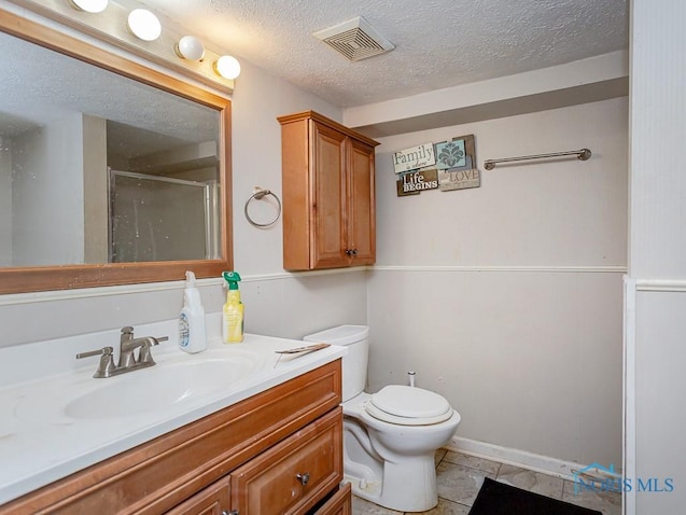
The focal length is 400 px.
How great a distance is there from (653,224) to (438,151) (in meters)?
1.42

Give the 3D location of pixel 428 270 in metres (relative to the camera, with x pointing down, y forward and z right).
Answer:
(0.08, 2.50, 0.53)

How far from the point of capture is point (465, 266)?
2.38 metres

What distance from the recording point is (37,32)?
1123 mm

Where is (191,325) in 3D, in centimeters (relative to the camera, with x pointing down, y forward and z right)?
(23, 139, -52)

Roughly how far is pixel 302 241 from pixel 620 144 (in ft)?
5.37

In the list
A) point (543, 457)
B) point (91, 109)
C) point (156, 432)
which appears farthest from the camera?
point (543, 457)

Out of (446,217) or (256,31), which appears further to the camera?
(446,217)

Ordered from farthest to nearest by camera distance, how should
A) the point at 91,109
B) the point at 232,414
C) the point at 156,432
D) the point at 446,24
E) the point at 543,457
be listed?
the point at 543,457, the point at 446,24, the point at 91,109, the point at 232,414, the point at 156,432

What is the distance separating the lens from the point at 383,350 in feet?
8.76

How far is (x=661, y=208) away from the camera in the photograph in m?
1.14

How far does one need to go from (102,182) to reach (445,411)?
5.39 ft

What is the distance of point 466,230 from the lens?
2.38m

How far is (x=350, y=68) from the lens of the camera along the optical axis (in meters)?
1.92

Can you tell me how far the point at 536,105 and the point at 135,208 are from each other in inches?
77.3

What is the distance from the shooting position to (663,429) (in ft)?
3.77

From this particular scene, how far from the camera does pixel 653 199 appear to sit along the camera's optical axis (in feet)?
3.77

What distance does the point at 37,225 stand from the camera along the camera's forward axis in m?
1.11

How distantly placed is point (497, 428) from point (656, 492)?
1.21m

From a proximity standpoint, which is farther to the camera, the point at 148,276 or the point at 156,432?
the point at 148,276

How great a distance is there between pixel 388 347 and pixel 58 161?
6.74ft

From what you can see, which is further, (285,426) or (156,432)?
(285,426)

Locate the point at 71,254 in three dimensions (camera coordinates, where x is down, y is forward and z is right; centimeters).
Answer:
(-1, 119, -80)
